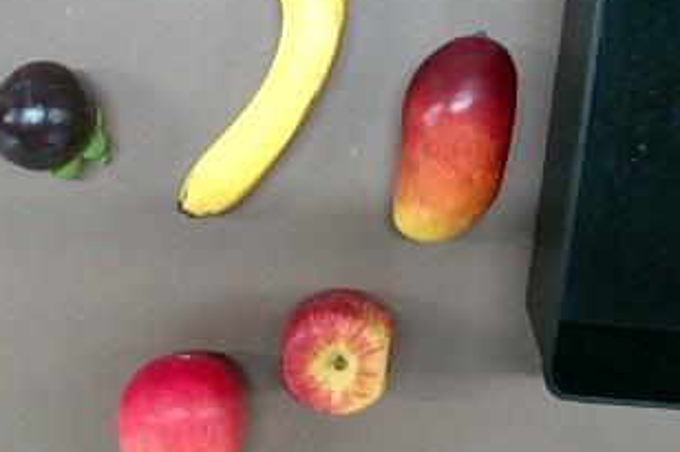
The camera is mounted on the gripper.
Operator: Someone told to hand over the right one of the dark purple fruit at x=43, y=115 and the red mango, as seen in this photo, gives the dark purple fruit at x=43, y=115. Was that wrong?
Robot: yes
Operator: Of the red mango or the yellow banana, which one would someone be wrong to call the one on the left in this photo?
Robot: the red mango
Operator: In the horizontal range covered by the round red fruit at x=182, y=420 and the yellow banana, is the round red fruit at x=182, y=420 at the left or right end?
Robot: left
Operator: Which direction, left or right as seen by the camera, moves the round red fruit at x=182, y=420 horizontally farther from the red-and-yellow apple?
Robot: left
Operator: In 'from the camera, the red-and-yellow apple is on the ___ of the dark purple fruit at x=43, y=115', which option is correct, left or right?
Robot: right
